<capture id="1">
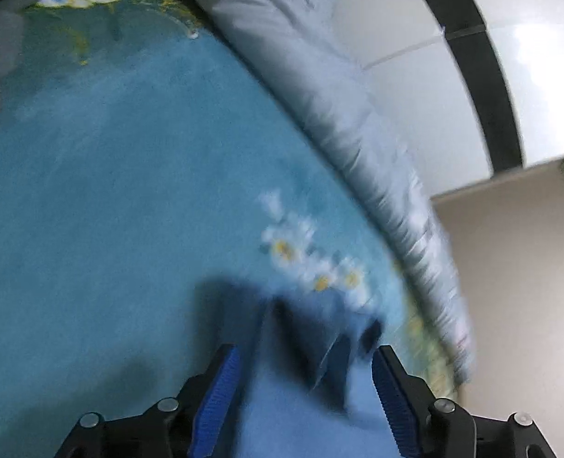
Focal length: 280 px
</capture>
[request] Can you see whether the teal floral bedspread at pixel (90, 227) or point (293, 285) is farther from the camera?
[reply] Point (293, 285).
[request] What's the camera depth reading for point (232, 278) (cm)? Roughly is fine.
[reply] ~19 cm.
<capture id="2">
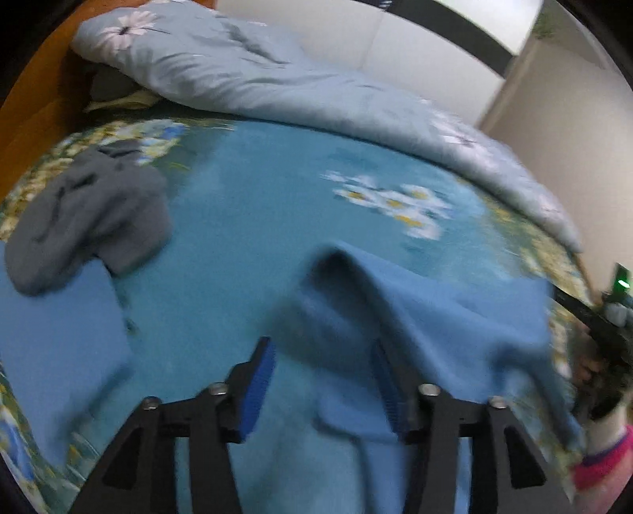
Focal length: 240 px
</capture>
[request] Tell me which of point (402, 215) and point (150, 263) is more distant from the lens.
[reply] Point (402, 215).
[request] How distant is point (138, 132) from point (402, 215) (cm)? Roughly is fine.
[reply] ~51 cm.
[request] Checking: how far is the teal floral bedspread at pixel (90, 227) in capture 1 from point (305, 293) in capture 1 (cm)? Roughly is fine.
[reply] ~20 cm.
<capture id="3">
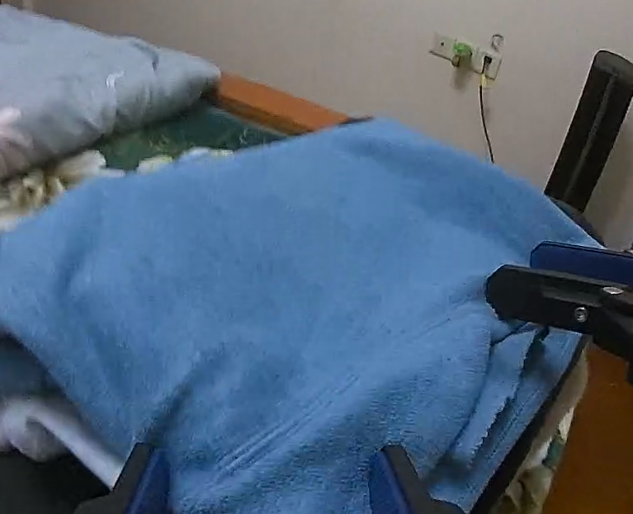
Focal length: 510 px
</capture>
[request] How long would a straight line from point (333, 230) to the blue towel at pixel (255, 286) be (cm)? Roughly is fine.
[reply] ~5 cm.
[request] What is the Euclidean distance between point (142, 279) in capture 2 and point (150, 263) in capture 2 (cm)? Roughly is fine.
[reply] ~2 cm.
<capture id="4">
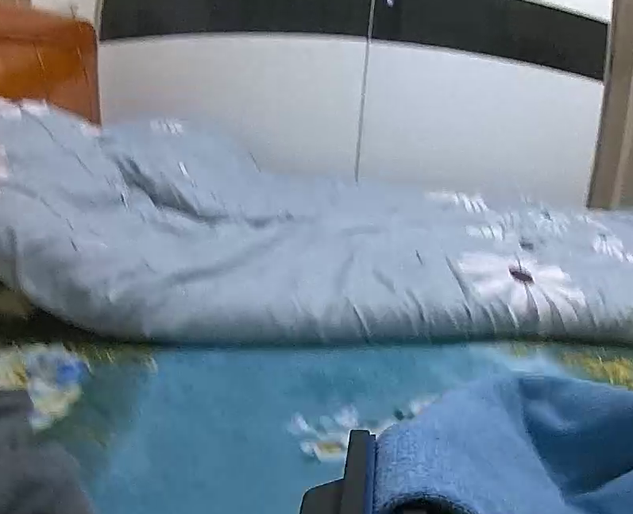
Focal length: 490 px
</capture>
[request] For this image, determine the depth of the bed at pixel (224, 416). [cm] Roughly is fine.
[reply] ~52 cm.
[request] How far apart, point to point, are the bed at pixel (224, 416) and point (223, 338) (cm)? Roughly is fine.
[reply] ~15 cm.
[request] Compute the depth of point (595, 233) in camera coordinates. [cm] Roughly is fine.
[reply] ~114 cm.
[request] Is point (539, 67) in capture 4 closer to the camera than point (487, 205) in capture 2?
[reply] No.
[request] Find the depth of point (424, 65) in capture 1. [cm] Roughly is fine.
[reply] ~125 cm.
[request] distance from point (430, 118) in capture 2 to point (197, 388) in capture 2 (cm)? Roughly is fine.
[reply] ~76 cm.
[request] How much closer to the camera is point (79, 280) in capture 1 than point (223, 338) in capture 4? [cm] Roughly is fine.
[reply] 54 cm.
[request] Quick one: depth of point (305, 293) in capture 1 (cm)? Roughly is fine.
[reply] ~26 cm.
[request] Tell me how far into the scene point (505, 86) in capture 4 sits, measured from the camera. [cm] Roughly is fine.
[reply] ~177 cm.
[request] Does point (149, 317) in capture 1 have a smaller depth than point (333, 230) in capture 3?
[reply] Yes.
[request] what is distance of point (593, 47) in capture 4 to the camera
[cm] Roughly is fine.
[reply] ~170 cm.
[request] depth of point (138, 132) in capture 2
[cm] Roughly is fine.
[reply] ~31 cm.
